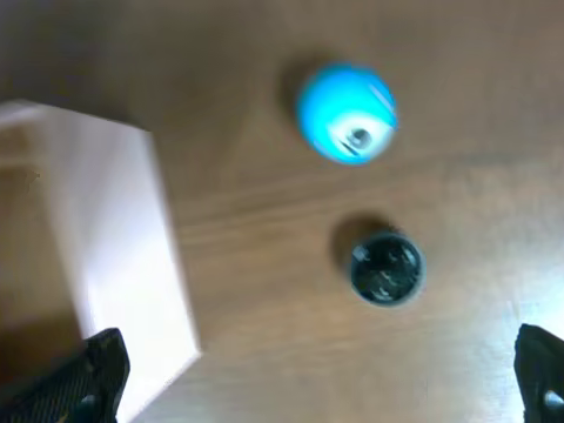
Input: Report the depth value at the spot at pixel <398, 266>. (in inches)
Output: ~9.9 inches
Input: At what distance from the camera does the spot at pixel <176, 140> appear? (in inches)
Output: ~12.2 inches
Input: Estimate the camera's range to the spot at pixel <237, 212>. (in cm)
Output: ~30.2 centimetres
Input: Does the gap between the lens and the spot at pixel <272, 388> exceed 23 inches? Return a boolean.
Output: False
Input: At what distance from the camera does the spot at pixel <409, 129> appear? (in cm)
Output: ~26.7 centimetres
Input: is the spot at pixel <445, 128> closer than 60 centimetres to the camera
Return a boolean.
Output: True
